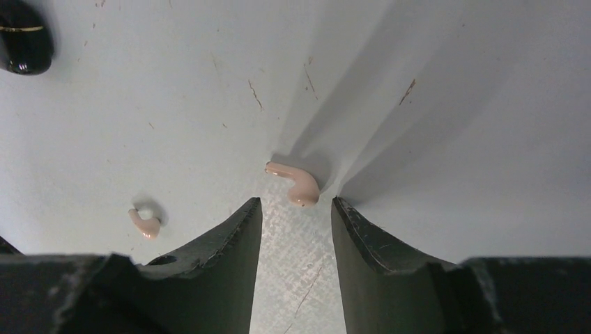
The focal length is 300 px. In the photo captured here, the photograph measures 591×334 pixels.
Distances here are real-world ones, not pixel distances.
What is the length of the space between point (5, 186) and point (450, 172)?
1.410ft

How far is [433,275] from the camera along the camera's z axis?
42 millimetres

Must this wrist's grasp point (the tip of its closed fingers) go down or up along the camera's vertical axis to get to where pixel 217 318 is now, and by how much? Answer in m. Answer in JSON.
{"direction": "down", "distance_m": 0.017}

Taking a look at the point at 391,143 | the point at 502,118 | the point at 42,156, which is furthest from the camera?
the point at 42,156

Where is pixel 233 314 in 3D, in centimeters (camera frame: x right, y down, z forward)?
(-1.8, 4.0, 8.1)

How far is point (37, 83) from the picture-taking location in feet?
0.678

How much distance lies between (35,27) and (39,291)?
203mm

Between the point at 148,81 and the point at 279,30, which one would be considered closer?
the point at 279,30

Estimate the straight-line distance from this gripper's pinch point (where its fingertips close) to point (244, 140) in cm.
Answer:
4.2

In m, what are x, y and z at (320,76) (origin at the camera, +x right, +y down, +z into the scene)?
(0.009, -0.038, 0.124)

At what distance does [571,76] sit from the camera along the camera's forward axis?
0.092m

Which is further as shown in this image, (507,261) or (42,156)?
(42,156)

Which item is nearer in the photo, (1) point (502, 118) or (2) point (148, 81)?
(1) point (502, 118)

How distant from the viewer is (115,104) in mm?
184

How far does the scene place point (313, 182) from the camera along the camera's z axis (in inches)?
5.75

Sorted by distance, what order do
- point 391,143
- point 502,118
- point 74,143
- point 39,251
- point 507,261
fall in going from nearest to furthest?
point 507,261 → point 502,118 → point 391,143 → point 74,143 → point 39,251

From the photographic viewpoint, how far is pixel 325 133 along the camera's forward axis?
0.444 feet

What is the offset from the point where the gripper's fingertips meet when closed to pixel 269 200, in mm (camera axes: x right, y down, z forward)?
(-16, 1, 20)

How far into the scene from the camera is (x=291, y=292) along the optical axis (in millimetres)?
203

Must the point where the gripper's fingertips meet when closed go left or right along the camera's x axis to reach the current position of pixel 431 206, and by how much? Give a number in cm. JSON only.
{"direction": "right", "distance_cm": 5.9}

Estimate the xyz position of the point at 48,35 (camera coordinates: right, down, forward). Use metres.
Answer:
(-0.148, -0.079, 0.176)

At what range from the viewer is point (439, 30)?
0.100 m

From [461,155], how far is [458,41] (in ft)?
0.138

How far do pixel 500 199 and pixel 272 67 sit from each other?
0.355 ft

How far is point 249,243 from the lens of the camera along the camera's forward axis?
107 millimetres

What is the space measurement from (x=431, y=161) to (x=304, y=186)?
2.28 inches

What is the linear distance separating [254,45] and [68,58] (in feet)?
0.435
